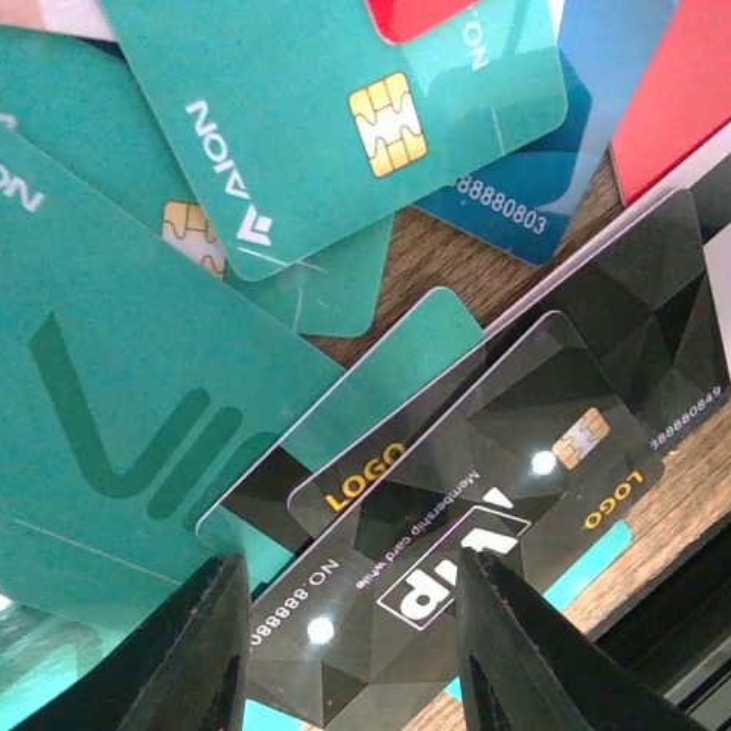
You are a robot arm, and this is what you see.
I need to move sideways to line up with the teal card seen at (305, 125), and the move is 0.6cm left.
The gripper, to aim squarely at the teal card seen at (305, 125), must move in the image up.
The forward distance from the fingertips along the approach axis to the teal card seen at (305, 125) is 0.8cm.
